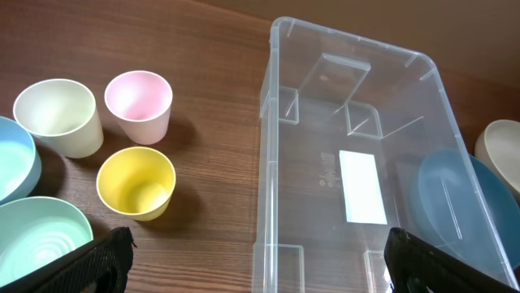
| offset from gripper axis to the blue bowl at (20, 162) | 29.8cm left / 8.8cm down |
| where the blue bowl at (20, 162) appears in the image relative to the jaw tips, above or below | above |
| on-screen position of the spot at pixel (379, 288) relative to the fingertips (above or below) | below |
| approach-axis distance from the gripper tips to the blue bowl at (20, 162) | 21.1cm |
